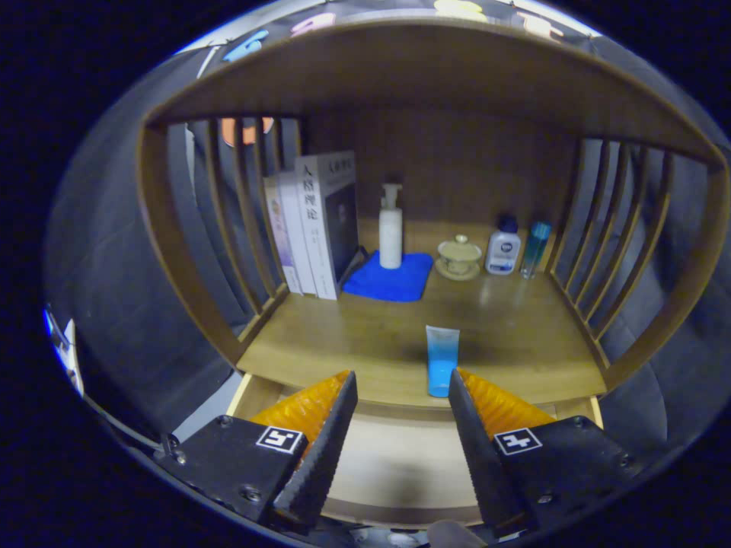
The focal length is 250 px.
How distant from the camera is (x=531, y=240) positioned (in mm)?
384

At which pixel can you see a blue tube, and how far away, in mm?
[442,361], 286 mm

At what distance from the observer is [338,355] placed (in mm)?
325

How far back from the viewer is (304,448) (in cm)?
6.5

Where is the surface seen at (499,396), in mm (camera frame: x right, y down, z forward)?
(64, 72, 94)

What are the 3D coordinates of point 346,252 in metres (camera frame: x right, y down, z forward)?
(-0.037, -0.047, 0.464)

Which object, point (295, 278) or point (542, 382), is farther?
point (295, 278)

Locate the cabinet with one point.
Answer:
[173, 251]

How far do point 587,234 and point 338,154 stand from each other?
0.442m

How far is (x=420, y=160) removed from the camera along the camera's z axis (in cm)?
38.0

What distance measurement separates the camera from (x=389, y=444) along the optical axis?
283mm

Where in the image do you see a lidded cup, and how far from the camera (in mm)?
(458,256), 421 mm

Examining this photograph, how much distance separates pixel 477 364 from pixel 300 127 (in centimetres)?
55.1

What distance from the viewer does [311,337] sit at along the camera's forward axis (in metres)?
0.358

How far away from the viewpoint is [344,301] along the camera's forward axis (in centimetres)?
43.1

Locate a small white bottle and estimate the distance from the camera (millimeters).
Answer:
[503, 245], 404 millimeters

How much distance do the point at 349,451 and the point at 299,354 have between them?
0.193m

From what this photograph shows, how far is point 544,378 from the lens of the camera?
231 mm

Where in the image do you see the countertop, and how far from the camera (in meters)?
(371,342), 0.340 meters

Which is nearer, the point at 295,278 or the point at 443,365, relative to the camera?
the point at 443,365

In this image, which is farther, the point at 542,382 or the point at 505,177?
the point at 505,177

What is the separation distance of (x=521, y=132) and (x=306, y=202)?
383mm

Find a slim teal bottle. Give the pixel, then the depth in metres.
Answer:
[535,246], 0.383 metres
